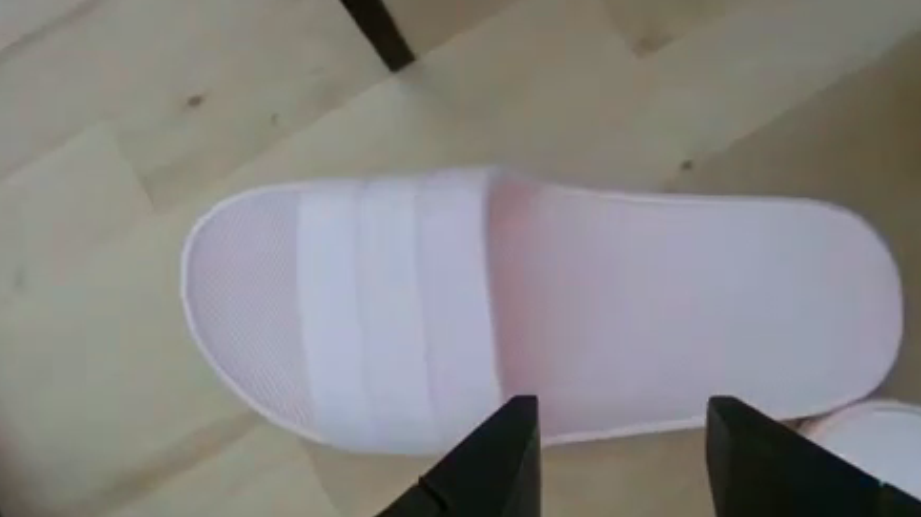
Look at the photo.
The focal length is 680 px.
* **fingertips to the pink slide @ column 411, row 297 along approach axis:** 0.096 metres
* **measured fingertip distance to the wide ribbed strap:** 0.118 metres
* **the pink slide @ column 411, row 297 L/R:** left
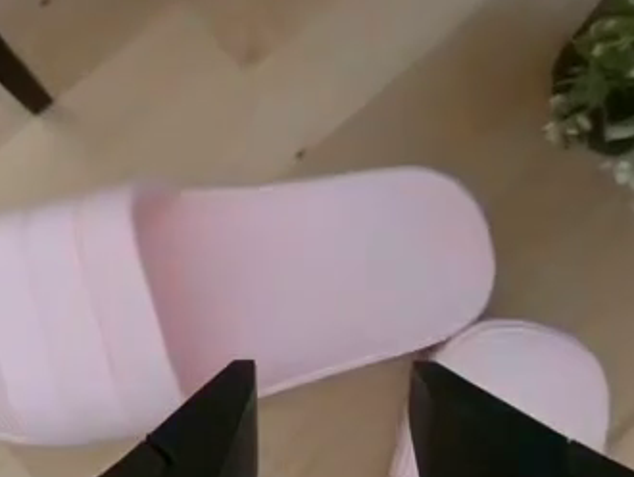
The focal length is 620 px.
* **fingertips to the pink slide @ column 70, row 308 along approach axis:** 0.105 metres
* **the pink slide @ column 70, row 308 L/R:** left
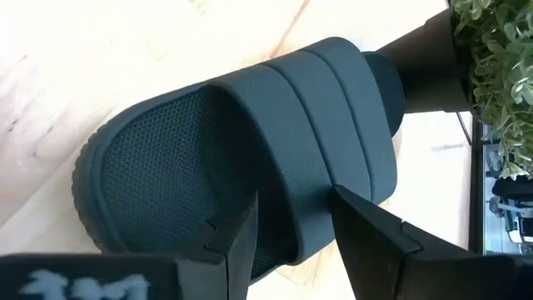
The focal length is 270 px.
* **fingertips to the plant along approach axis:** 0.097 metres
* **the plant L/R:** right
